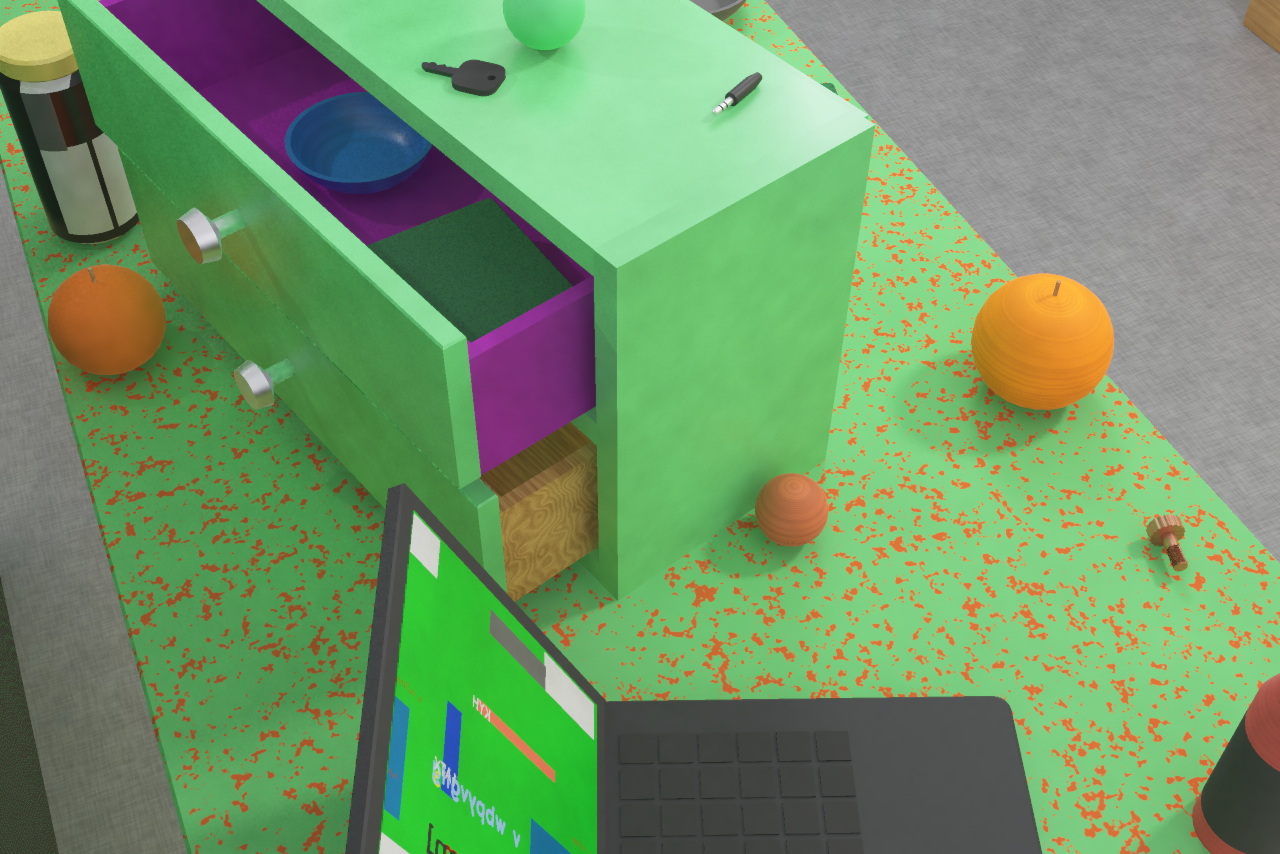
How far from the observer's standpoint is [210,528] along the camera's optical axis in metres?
0.84

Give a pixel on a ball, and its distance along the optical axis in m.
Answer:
(791, 509), 0.807 m

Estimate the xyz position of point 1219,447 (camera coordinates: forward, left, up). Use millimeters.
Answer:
(2053, -780, -28)

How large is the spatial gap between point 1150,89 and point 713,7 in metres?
1.66

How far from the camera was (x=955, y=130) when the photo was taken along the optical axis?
99.32 inches

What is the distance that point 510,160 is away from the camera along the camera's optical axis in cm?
68.5

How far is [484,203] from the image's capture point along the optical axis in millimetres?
792

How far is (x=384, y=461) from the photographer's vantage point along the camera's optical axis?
0.79 metres

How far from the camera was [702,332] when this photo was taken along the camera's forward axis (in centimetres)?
71.0

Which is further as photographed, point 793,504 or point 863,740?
point 793,504

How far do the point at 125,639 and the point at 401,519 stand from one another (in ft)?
4.38

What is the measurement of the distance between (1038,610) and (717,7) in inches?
23.17

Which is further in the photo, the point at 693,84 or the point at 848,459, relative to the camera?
the point at 848,459

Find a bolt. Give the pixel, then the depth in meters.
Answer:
[1168,538], 0.824 meters

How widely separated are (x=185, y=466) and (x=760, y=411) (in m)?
0.33

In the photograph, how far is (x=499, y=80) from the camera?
72.0cm

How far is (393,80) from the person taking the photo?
725mm

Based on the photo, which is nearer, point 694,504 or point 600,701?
point 600,701

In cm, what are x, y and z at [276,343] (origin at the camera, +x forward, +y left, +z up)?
(83.7, 19.9, 4.6)
